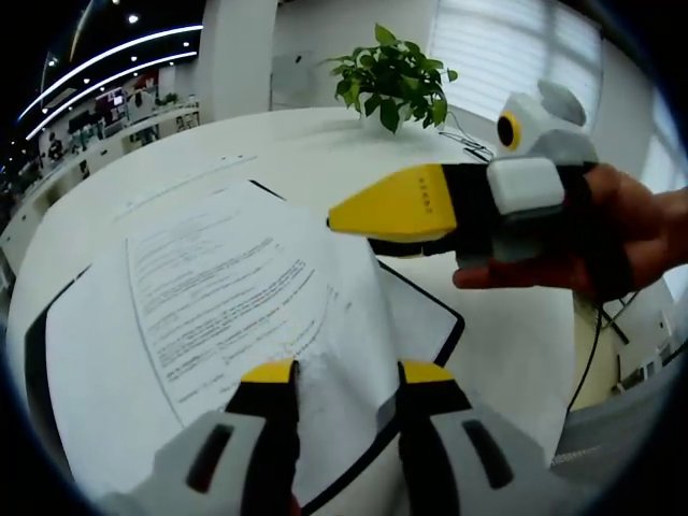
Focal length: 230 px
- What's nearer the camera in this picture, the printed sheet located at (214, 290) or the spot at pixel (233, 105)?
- The printed sheet located at (214, 290).
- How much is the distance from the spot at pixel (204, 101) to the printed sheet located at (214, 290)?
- 2936 mm.
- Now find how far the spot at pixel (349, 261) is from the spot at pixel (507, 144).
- 157 mm.
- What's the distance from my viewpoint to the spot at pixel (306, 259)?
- 184 mm.
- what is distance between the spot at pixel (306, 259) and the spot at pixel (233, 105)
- 2792 mm.
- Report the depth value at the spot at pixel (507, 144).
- 115 mm.
